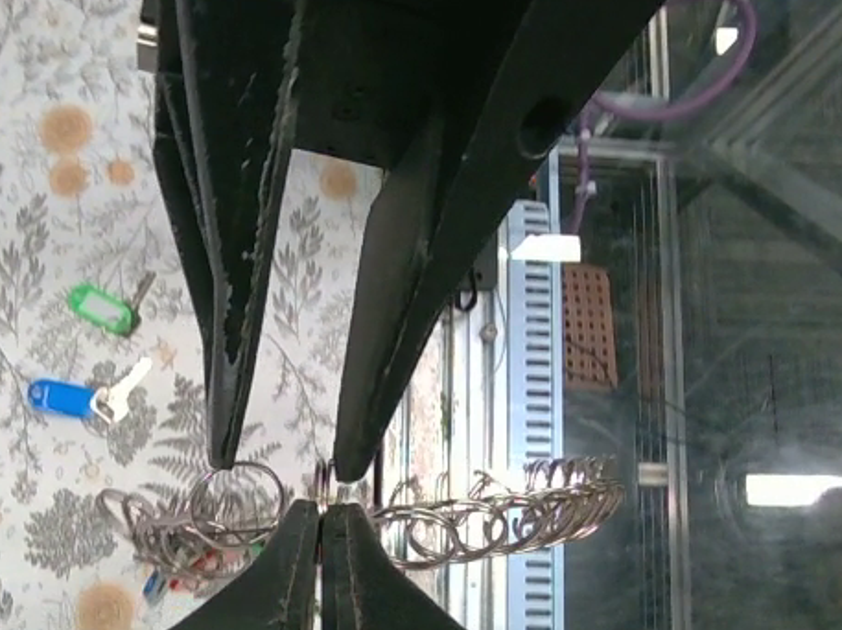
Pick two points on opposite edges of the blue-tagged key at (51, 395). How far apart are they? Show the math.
Actual size ≈ 4.4 cm
Opposite edges: (27, 391), (91, 404)
Apparent size = √((91 - 27)² + (404 - 391)²) = 65 px
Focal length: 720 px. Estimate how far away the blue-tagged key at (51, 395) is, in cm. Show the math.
Depth = focal length × actual size / apparent size = 720 × 4.4 / 65 = 48.7 cm
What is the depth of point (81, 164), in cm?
53.5
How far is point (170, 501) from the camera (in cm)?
49.8
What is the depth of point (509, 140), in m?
0.12
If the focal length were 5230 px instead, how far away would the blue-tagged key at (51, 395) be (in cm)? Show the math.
Depth = focal length × actual size / apparent size = 5230 × 4.4 / 65 = 354.0 cm
